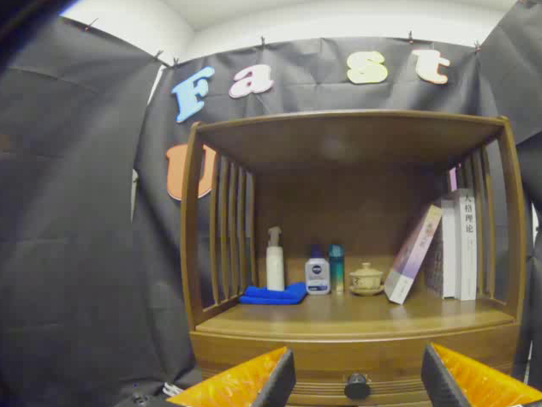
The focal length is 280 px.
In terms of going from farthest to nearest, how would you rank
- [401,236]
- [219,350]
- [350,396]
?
[401,236] → [219,350] → [350,396]

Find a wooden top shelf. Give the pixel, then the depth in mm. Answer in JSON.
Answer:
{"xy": [352, 134], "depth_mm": 493}

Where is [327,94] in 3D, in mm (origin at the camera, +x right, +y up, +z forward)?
(223, 594, 1194)

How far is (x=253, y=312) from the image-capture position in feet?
1.659

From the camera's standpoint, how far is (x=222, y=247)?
0.574 m

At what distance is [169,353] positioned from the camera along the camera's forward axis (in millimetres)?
1036

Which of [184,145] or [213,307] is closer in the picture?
[213,307]

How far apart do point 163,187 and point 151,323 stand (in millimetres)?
693

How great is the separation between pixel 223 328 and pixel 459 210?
0.521m

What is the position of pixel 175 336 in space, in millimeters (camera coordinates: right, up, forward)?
(-485, -633, 1053)

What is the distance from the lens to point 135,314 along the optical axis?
3.422 ft

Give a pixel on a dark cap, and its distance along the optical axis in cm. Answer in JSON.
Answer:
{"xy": [318, 253], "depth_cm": 67.2}

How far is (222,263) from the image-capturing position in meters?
0.570

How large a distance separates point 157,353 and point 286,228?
97.8cm

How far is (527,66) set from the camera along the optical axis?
0.610 m

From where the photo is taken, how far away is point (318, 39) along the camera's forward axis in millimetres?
1316

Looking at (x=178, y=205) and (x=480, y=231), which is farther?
(x=178, y=205)

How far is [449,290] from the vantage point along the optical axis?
45.8cm

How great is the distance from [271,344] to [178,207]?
36.77 inches
